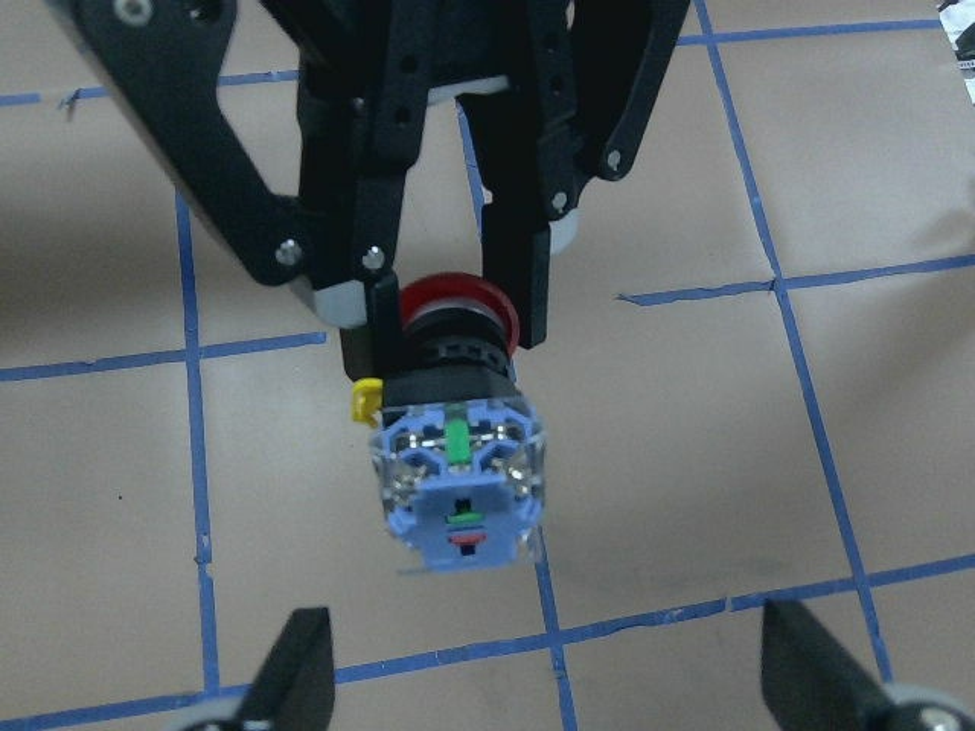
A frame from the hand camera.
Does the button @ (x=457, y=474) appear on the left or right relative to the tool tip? left
